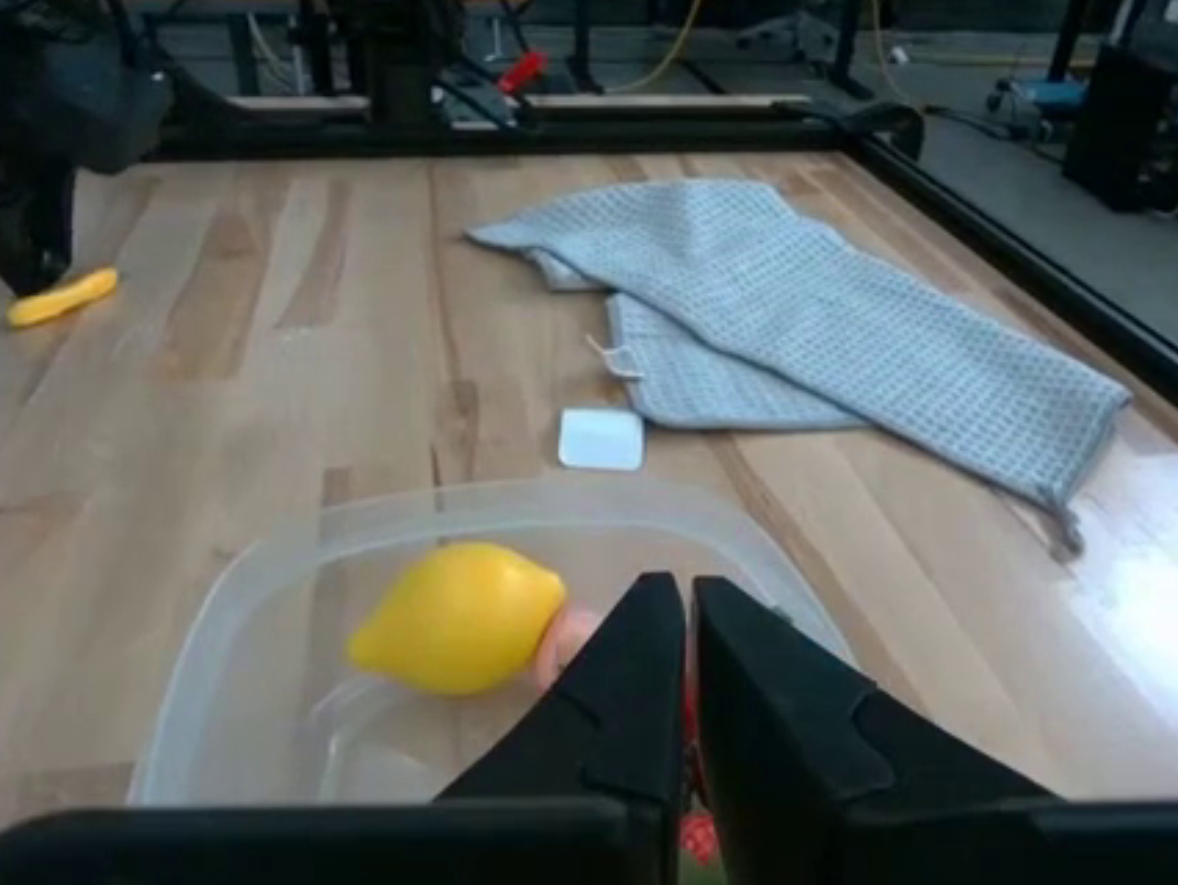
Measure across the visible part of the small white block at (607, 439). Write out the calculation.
Actual size ≈ 3.6 cm
Opposite edges: (559, 439), (642, 439)
Apparent size = 642 - 559 = 83 px
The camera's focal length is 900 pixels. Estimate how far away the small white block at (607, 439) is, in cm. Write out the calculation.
Distance = focal length * actual size / apparent size = 900 * 3.6 / 83 = 39.0 cm
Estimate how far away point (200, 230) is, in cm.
56.9
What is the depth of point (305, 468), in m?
0.37
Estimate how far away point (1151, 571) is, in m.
0.34
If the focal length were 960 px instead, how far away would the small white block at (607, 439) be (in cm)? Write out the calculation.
Distance = focal length * actual size / apparent size = 960 * 3.6 / 83 = 41.6 cm
